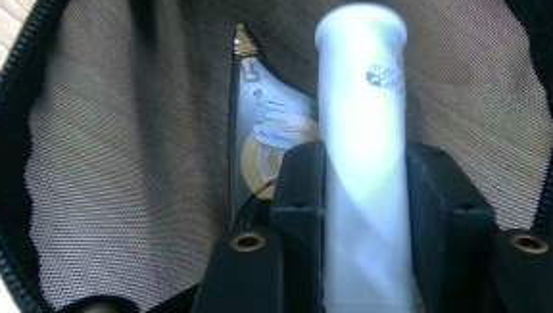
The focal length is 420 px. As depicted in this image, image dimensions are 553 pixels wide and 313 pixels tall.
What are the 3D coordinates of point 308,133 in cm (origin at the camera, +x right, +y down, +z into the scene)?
(1.0, -0.7, 12.4)

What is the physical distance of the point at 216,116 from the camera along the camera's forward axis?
0.485 feet

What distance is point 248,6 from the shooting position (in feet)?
0.528

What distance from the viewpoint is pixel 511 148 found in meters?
0.147

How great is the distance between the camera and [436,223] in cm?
7.5

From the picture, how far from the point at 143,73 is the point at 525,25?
0.149 m

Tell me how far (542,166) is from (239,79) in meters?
0.113

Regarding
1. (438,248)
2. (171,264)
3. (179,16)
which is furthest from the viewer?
(179,16)

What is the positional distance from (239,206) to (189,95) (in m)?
0.050

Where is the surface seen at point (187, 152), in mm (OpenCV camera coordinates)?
(-29, -1, 144)

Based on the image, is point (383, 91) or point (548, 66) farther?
point (548, 66)

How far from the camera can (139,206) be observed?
0.453 feet

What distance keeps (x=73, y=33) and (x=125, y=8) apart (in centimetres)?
1.9

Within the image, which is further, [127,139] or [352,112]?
[127,139]

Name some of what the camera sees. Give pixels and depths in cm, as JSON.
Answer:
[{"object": "unzipped pouch", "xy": [110, 148], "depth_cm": 14.3}, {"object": "white cylindrical tube", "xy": [367, 198], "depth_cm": 8.9}, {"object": "small printed packet", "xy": [265, 133], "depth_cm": 12.4}]

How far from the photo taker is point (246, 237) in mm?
74

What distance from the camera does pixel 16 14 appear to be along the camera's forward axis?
155 millimetres

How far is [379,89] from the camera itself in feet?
0.325
